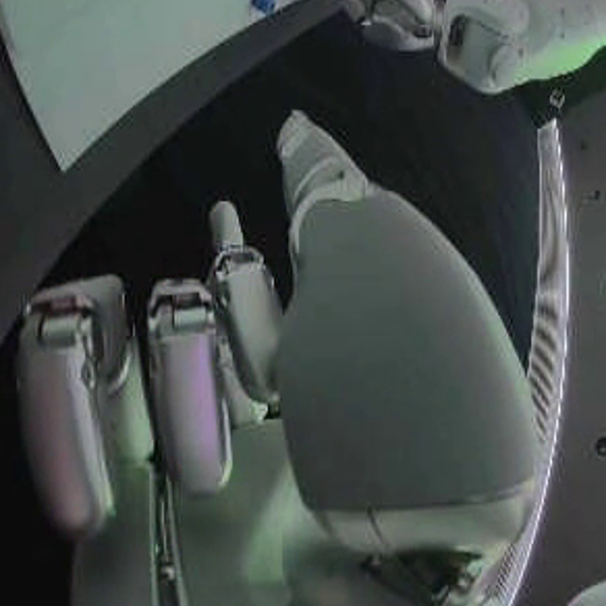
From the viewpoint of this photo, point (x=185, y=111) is 29 cm away.
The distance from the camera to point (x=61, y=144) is 14 cm.
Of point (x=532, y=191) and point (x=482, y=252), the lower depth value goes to point (x=482, y=252).
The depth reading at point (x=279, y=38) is 36 cm.
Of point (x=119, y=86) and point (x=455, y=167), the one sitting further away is point (x=455, y=167).
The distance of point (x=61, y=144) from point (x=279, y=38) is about 36 cm.
